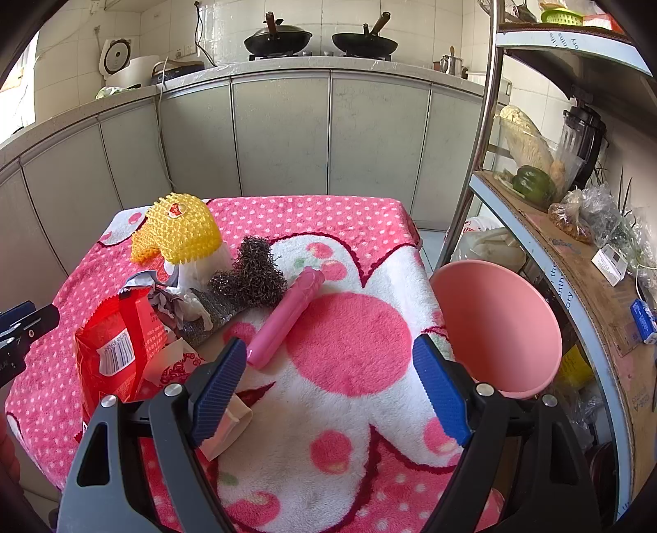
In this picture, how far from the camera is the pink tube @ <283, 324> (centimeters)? 20.5 cm.
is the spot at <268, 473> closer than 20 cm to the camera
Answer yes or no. Yes.
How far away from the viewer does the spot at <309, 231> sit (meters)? 0.328 m.
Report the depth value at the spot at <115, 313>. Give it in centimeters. 9.4 cm.
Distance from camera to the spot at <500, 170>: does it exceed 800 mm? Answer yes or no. No.
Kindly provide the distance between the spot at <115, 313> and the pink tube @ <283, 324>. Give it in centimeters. 13.4 cm.
